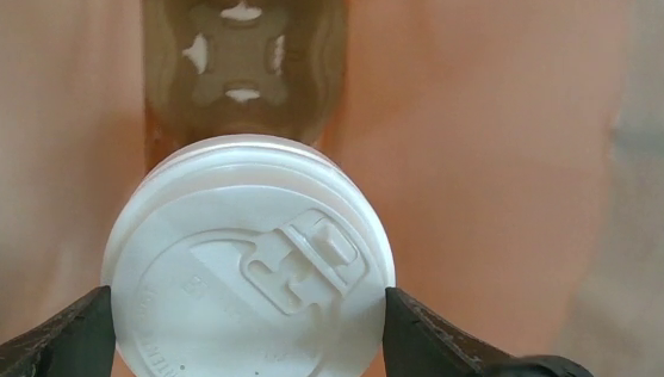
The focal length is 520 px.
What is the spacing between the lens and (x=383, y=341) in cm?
14.6

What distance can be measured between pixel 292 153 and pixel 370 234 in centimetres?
3.0

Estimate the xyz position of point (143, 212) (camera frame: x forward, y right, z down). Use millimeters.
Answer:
(128, -49, 6)

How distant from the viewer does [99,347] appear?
116mm

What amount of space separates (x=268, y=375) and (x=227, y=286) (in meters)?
0.03

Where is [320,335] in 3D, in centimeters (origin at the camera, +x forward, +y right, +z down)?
(14.3, -0.4, 4.1)

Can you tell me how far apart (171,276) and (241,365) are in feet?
0.11

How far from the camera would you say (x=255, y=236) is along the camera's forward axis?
0.13 metres

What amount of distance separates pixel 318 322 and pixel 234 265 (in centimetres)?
2.9

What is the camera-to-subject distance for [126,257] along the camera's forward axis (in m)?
0.13

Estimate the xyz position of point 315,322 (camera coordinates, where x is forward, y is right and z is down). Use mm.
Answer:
(142, -5, 37)

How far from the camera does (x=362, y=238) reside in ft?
0.45

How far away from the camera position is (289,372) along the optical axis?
145mm

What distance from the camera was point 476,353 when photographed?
9.8 centimetres

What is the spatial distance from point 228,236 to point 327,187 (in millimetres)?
29

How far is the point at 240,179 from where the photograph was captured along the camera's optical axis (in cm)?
12.8

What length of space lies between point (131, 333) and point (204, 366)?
0.075 ft

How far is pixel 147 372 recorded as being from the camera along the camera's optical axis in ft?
0.45
